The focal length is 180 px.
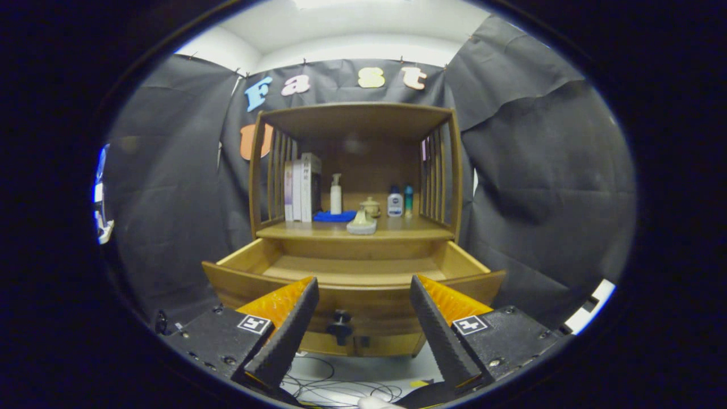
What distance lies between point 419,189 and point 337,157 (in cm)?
38.9

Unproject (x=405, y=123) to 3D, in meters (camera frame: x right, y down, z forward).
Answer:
(0.123, -0.318, 0.538)

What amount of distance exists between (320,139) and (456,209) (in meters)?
0.617

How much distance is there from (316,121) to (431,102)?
0.974 meters

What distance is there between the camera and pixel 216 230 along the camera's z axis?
0.960m

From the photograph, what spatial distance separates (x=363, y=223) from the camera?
18.64 inches

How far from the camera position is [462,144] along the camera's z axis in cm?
102.1

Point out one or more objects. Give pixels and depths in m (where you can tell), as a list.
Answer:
- cream lidded jar [370,207]: 0.704 m
- matching drawer [352,296]
- dark blue cap [395,190]: 0.741 m
- honey-brown wooden cabinet [355,122]: 0.544 m
- worktop [397,229]: 0.518 m
- black knob [339,326]

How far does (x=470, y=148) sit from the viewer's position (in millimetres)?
976

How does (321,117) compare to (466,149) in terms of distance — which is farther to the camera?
(466,149)

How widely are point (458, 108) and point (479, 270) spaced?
1.239m

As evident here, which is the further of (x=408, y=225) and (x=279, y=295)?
(x=408, y=225)

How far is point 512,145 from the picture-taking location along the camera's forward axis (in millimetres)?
611

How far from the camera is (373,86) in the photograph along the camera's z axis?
1.050 meters

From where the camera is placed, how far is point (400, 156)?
2.488 feet

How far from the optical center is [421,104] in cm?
107.3

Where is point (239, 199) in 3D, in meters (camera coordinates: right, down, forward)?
(-0.904, -0.061, 1.051)

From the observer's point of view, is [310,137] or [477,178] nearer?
[310,137]
